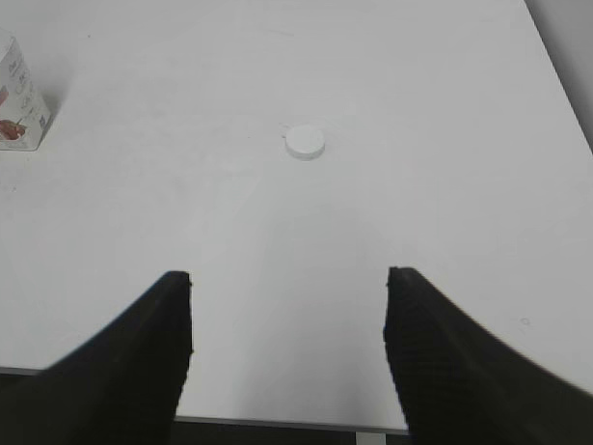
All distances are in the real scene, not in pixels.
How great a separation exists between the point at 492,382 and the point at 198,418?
0.950ft

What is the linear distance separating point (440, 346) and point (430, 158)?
0.41 metres

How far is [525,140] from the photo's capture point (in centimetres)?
49.3

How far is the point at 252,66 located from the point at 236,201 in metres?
0.19

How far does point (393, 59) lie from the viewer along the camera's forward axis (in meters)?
0.56

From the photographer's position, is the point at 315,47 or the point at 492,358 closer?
the point at 492,358

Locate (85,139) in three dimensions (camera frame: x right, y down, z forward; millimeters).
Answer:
(-202, -80, 454)

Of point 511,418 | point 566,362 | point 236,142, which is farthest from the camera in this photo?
point 236,142

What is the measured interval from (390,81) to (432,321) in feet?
1.58

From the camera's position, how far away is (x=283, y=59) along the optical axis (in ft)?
1.78

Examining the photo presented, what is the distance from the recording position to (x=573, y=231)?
0.43m

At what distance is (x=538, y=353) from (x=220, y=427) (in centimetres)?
24.0

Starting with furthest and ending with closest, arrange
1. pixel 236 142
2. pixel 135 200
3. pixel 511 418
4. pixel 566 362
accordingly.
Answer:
pixel 236 142
pixel 135 200
pixel 566 362
pixel 511 418

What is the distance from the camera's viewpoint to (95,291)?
36.8cm

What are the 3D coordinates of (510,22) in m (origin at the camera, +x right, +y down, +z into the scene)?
(0.280, -0.261, 0.615)

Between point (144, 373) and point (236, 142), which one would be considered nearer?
point (144, 373)

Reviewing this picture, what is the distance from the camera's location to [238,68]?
1.733 ft

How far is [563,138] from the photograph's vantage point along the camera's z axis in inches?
19.64

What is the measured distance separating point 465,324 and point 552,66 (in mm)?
589

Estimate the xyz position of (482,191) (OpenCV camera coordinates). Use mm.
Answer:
(177, -29, 450)

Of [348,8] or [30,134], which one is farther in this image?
[348,8]

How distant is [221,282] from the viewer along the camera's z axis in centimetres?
38.0

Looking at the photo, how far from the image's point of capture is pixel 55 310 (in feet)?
1.17
